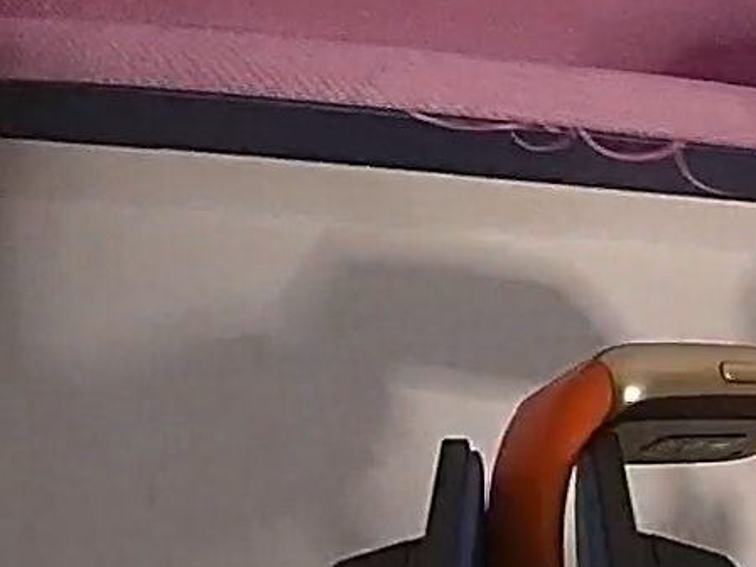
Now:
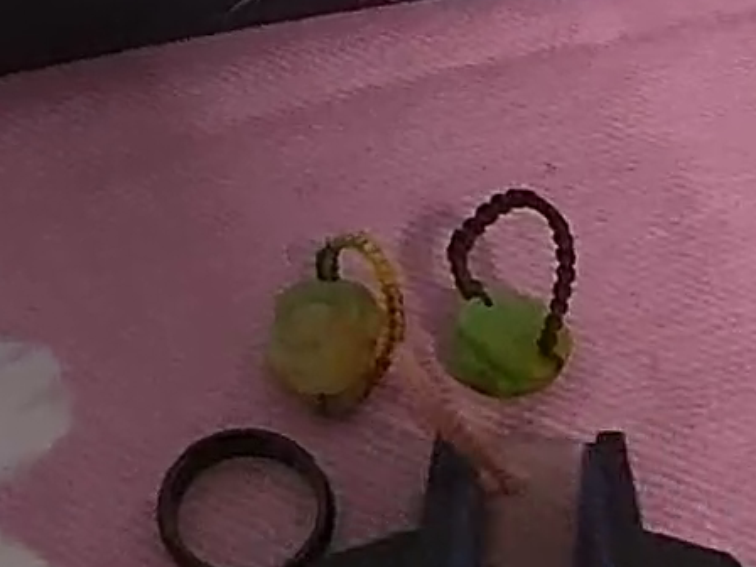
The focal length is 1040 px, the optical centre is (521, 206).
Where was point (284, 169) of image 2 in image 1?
out of view
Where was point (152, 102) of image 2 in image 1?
out of view
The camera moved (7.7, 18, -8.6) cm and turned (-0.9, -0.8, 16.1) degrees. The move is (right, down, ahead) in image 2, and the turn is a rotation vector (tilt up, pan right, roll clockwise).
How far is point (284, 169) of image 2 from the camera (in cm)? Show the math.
Match in image 1: out of view, so can't triangulate
Estimated depth ≈ 15.9 cm
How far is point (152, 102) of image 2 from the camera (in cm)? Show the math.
Match in image 1: out of view, so can't triangulate
Estimated depth ≈ 16.5 cm
